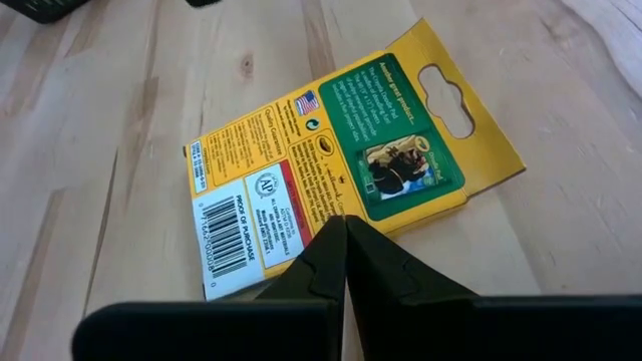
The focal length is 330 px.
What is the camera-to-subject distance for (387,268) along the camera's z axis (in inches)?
2.73

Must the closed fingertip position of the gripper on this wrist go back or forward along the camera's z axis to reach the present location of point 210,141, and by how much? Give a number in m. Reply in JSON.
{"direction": "forward", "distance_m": 0.031}

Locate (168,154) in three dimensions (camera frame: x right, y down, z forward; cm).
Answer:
(-7.6, -1.2, 16.3)

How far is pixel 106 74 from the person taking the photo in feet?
0.70

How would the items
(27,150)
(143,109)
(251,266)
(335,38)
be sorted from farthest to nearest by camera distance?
(27,150), (143,109), (335,38), (251,266)

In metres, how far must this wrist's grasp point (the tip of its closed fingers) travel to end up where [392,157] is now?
0.03

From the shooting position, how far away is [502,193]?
0.11 meters

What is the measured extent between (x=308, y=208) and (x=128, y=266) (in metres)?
0.09

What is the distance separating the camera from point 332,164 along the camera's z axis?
11.8 cm

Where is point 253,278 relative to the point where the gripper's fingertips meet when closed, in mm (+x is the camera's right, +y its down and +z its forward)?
(-33, 15, 1)

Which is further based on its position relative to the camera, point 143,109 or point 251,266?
point 143,109

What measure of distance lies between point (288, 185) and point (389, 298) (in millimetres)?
67

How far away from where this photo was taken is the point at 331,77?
0.14m

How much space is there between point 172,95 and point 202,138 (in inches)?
2.31

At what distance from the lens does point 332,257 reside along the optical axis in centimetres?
7.5

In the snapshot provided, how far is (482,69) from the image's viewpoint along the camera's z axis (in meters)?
0.13

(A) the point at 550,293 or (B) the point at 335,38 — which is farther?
(B) the point at 335,38

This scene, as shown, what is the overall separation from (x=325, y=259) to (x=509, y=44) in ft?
0.39

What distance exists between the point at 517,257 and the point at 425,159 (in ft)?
0.13

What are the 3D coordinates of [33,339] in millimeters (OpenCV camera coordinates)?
(-124, 70, 140)

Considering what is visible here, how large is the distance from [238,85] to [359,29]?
0.220ft

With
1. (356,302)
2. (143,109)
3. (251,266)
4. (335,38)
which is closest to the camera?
(356,302)

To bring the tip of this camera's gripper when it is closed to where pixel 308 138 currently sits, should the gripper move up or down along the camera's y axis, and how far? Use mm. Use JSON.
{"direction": "up", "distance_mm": 34}

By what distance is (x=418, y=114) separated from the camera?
11.5cm

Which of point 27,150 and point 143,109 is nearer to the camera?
point 143,109

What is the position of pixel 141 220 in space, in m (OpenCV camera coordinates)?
(-0.082, 0.019, 0.150)

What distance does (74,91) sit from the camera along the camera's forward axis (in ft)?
0.72
